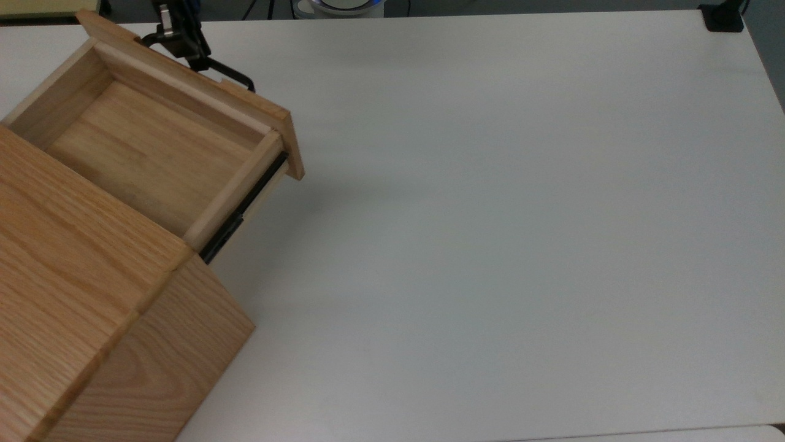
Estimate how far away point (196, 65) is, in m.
0.682
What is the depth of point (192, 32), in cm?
64.2
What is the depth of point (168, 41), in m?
0.598
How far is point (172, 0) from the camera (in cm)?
58.9
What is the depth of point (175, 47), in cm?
61.5
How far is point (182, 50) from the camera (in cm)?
62.6
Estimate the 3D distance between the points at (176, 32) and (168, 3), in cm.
3.1
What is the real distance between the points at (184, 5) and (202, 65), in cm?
8.5
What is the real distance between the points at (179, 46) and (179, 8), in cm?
4.0
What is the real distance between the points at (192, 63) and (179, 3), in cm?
8.4
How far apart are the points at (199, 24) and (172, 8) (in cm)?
8.4
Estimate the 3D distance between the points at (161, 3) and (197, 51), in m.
0.068
